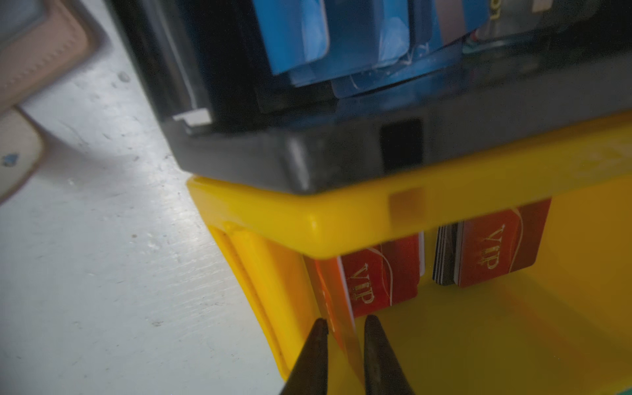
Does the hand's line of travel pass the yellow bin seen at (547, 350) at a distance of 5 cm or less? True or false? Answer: False.
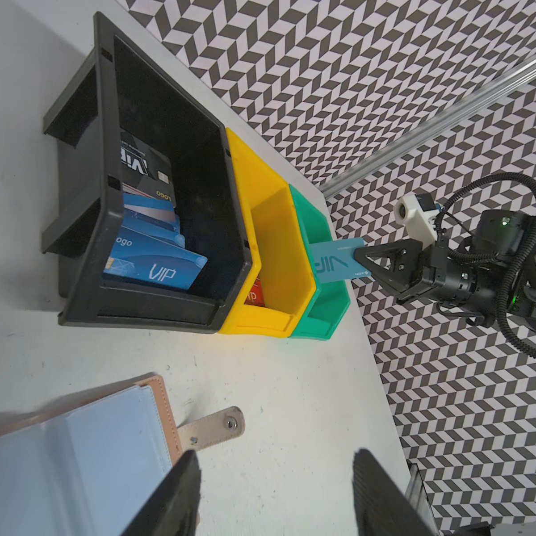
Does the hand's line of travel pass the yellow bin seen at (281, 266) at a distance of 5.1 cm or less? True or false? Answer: False.
